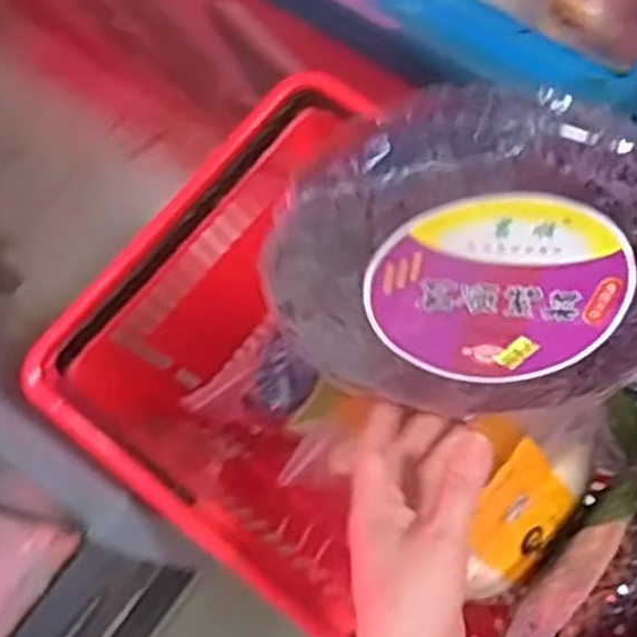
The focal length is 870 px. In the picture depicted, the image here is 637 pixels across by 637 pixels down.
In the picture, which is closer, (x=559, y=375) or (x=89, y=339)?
(x=559, y=375)

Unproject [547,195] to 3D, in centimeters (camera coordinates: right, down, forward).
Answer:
(9.5, -5.1, 34.9)

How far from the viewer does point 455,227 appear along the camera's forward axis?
36.7cm

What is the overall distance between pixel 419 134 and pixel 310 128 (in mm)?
382

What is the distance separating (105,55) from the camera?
1.461 meters

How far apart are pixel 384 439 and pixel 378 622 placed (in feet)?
0.331

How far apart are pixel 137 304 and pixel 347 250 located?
36.5 cm

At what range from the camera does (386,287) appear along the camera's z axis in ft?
1.302

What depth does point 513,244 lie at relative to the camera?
0.372 m

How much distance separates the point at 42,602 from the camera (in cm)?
71.2

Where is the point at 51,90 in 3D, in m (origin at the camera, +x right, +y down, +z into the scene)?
(-0.424, -0.378, 1.533)

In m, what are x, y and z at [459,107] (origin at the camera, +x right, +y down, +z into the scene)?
(0.056, -0.083, 0.335)

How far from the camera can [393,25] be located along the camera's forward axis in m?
0.726

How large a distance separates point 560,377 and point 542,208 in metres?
0.120

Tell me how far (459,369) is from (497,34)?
37.3 centimetres

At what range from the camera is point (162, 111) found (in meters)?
1.531

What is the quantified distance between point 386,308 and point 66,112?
125.5cm

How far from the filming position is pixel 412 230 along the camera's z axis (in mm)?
370

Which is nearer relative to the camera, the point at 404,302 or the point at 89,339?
the point at 404,302

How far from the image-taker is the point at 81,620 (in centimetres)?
73.1
